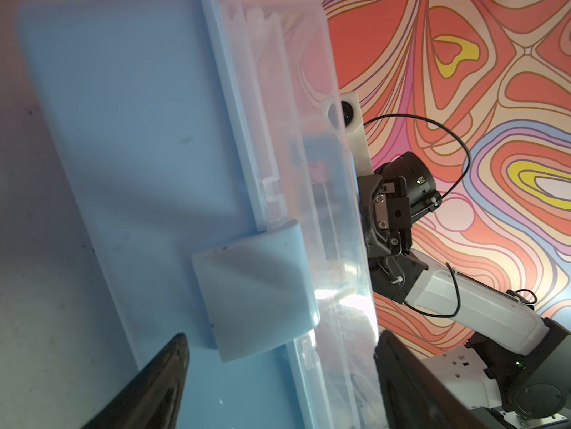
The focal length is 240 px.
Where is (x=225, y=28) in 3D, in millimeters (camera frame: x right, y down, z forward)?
(-22, -63, 85)

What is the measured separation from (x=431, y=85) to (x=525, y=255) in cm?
47.0

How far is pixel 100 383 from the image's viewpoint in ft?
0.465

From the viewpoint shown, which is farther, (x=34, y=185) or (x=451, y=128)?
(x=451, y=128)

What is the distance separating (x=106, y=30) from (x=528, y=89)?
825mm

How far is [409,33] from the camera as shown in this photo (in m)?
0.580

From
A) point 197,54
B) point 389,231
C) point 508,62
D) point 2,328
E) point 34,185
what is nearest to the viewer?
point 197,54

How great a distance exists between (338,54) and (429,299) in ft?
1.862

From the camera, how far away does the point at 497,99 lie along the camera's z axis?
0.578 m

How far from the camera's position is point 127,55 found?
0.080 meters

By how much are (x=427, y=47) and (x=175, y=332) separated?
75.1 cm

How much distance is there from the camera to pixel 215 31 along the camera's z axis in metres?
0.083

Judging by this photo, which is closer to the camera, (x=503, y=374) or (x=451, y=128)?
(x=503, y=374)

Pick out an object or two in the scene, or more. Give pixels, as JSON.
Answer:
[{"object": "side latch", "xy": [255, 293]}]

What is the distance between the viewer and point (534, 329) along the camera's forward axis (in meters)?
0.316

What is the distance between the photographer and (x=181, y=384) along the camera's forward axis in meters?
0.088

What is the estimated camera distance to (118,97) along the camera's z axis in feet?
0.267

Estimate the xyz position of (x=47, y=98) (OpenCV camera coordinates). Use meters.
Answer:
(-0.080, -0.036, 0.078)
